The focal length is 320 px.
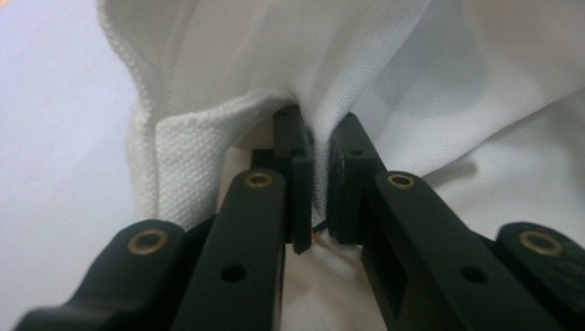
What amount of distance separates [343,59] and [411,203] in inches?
2.20

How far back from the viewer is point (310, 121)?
10.7 cm

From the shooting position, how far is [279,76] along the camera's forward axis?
11.6 cm

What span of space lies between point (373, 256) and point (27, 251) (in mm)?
176

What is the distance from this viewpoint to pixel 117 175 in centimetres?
17.0

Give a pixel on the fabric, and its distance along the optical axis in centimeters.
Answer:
[198,164], 8.6 centimeters

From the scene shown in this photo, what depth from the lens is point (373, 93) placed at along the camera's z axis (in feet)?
0.49

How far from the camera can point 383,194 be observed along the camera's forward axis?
75 millimetres

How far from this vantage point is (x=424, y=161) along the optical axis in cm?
12.7

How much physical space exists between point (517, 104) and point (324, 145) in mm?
85

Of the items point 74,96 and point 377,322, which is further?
point 74,96

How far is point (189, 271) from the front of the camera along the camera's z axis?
6.6cm

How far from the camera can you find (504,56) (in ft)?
0.45

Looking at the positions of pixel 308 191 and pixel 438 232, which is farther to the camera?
pixel 308 191

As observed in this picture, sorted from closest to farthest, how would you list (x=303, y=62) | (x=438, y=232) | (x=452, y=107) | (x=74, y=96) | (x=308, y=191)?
(x=438, y=232) < (x=308, y=191) < (x=303, y=62) < (x=452, y=107) < (x=74, y=96)

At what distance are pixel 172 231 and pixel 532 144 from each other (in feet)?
0.47

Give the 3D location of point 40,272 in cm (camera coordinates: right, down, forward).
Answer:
(-12.6, 5.3, 15.7)

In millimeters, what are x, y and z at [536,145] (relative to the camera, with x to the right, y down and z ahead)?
(101, -8, 133)
